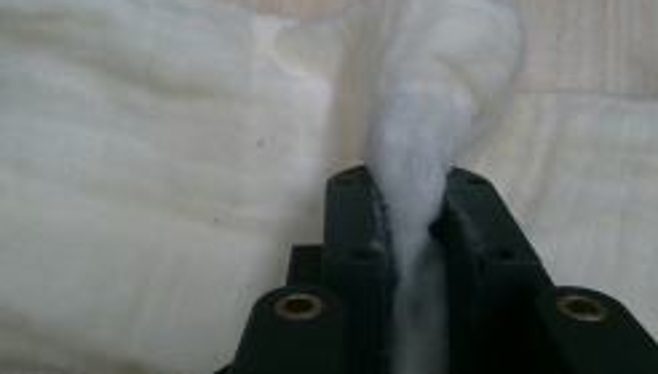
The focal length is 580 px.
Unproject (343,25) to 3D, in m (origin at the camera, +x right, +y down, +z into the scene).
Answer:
(0.003, -0.032, 0.114)

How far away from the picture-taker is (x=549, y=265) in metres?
0.096

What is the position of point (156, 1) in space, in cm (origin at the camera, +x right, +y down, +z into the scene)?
(-3.2, -3.4, 10.8)

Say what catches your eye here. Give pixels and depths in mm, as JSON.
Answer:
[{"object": "cloth", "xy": [57, 164], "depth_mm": 95}]

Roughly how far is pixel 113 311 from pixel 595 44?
12.1 centimetres

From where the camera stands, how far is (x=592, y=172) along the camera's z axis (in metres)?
0.104

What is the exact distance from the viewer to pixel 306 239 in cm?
9.5

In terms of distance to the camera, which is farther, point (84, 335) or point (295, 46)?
point (295, 46)

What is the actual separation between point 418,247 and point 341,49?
0.042 meters

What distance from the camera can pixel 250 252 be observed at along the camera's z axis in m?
0.094

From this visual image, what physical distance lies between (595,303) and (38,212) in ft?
0.271

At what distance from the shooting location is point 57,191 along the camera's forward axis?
9.5cm

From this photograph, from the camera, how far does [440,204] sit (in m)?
0.097

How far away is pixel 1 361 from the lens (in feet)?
0.285

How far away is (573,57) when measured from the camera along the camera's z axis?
136 mm
